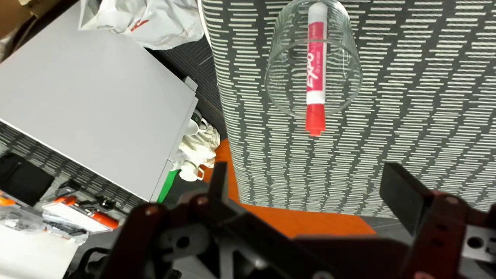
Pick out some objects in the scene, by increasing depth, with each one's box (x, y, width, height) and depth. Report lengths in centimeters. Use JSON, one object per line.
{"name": "red dry erase marker", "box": [305, 2, 22, 134], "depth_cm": 26.2}
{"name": "clear glass cup", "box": [265, 0, 97, 118], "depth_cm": 33.2}
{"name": "cardboard box", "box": [0, 0, 60, 38], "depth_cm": 69.7}
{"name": "orange clamp", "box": [53, 196, 24, 10], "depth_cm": 69.9}
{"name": "gray cabinet", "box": [0, 3, 197, 197], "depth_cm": 74.8}
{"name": "orange clamp", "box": [91, 212, 28, 17], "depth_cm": 75.1}
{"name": "white plastic bag", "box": [79, 0, 125, 50], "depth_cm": 75.8}
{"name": "white mug", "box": [185, 109, 23, 27], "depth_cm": 114.0}
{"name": "white cloth", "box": [173, 124, 47, 45], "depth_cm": 120.0}
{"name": "white mug", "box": [179, 160, 26, 22], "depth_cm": 131.0}

